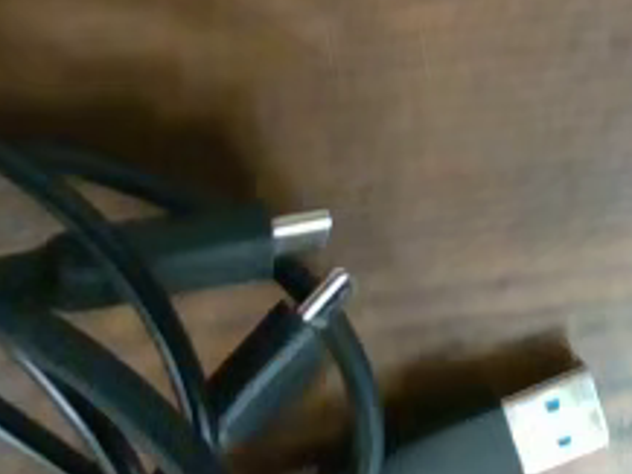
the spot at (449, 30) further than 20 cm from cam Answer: No
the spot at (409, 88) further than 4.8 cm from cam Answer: Yes
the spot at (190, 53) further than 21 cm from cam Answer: No
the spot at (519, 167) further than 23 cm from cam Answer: No
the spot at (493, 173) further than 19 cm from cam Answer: No
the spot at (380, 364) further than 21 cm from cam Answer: No
